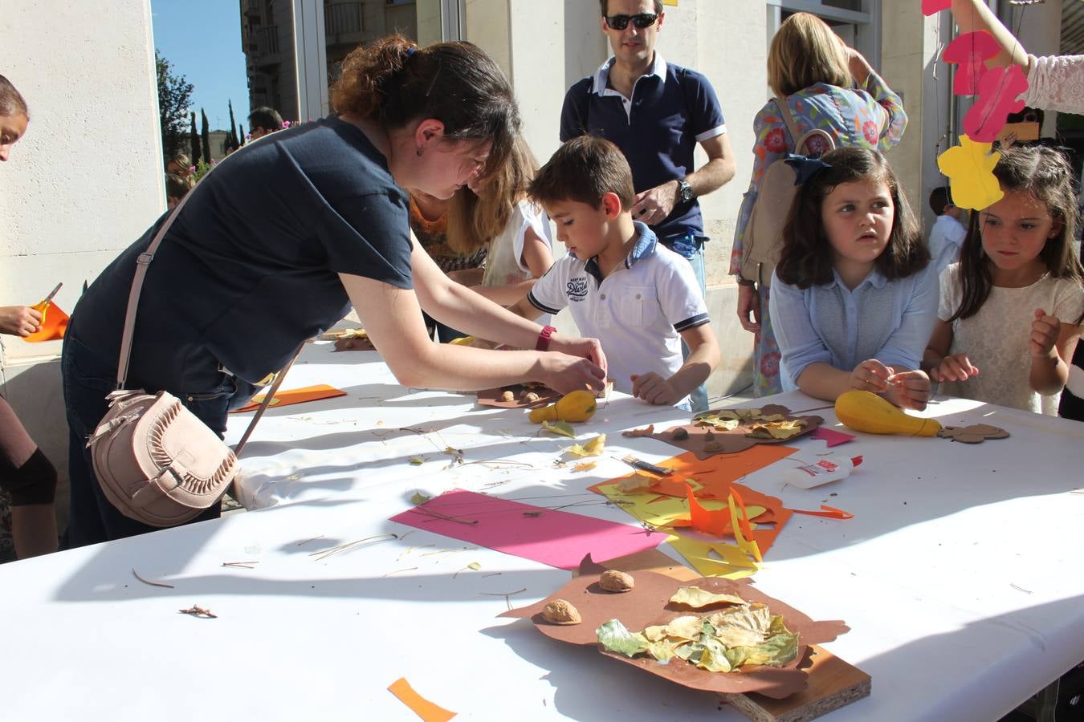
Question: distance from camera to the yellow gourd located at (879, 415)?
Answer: 1.91m.

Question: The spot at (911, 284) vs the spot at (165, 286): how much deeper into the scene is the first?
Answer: My estimate is 0.55m.

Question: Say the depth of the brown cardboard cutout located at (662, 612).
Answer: Roughly 1.30m from the viewpoint.

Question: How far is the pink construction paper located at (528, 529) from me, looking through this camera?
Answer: That's 1.56m.

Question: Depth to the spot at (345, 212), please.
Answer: Roughly 1.70m from the viewpoint.

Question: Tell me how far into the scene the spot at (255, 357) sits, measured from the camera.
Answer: Approximately 1.79m.

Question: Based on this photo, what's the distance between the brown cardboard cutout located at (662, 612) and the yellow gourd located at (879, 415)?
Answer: About 0.75m.

